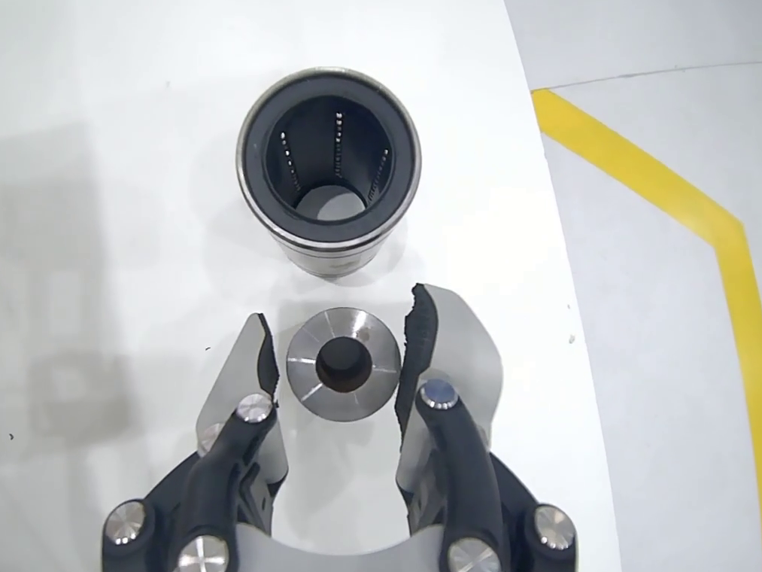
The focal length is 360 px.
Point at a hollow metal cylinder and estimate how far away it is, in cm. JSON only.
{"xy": [328, 147], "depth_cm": 12.8}
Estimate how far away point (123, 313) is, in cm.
16.4
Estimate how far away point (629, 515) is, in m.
0.766
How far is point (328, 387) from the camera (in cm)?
11.1
